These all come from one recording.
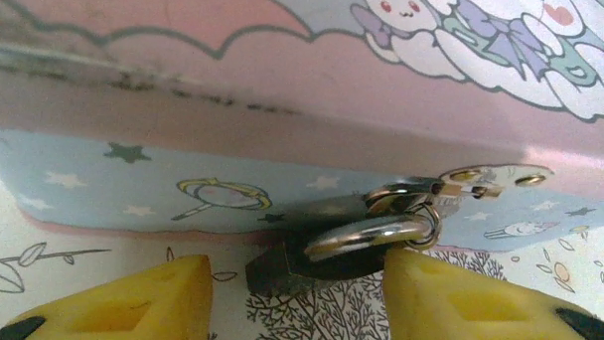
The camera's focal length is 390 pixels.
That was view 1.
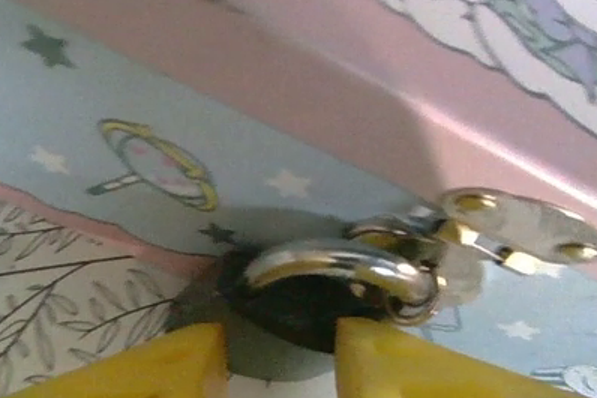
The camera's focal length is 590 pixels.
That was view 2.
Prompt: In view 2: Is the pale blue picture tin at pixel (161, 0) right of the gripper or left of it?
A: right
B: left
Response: B

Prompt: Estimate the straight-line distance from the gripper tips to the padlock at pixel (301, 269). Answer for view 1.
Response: 10 mm

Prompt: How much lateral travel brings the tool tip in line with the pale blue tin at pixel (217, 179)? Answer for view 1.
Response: 14 mm to the left

